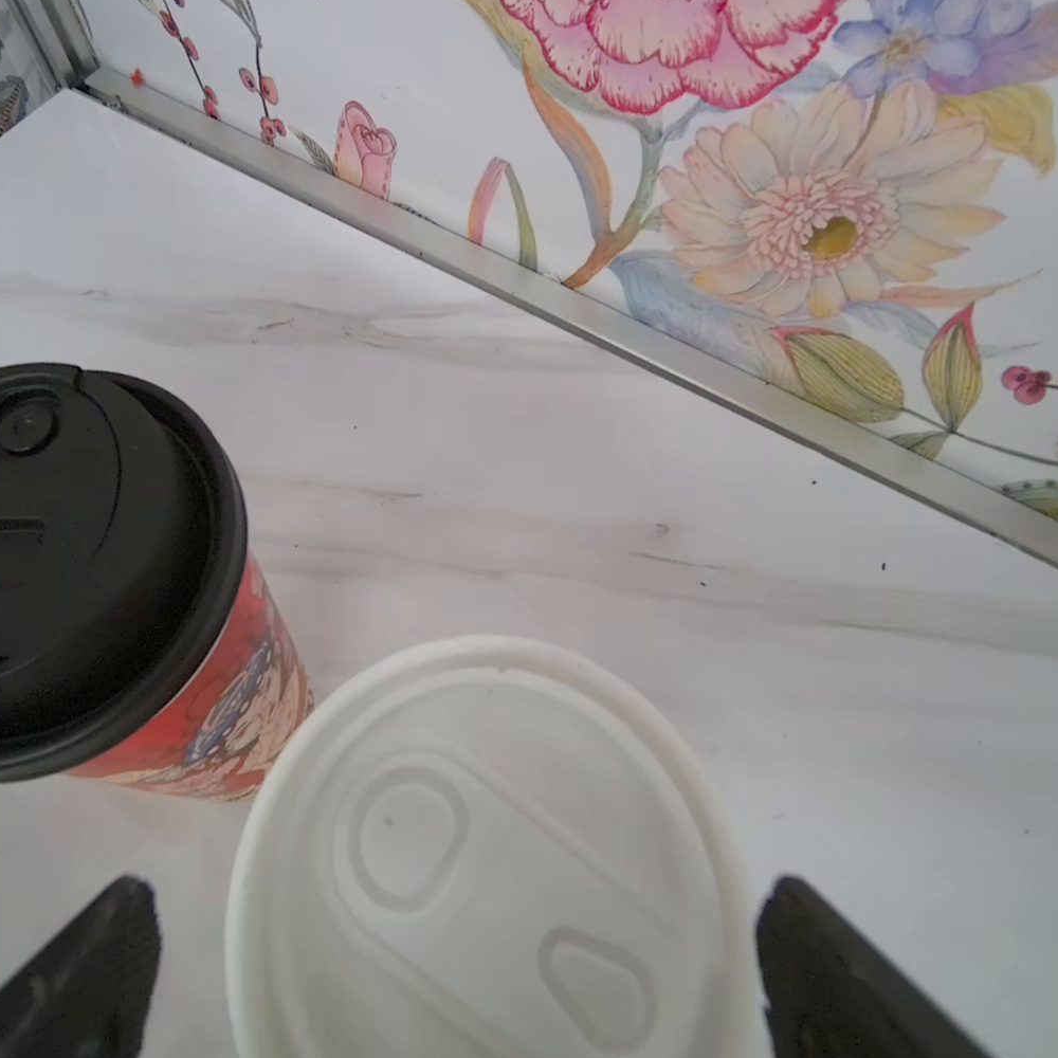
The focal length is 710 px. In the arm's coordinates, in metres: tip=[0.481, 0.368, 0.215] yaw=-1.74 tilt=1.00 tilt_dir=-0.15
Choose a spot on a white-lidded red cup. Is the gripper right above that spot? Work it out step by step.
White-lidded red cup: pixel (495, 900)
Spot straight below the gripper: (459, 930)
Offset right in the image ~ 0.005 m
Offset up in the image ~ 0.004 m
Image right, in the arm's axes = (cos(yaw), sin(yaw)) = (cos(-1.74), sin(-1.74)) = (-0.168, -0.986)
Image up, in the arm's axes = (-sin(yaw), cos(yaw)) = (0.986, -0.168)
Move = offset right * image right + offset up * image up = 0.005 * (-0.168, -0.986) + 0.004 * (0.986, -0.168) = (0.003, -0.006) m
New position = tip + move = (0.481, 0.368) + (0.003, -0.006) = (0.484, 0.362) m
Length of the move = sqrt(0.003**2 + (-0.006)**2) = 0.007 m
Lined up (within 0.02 m)? 0.007 < 0.02, so yes
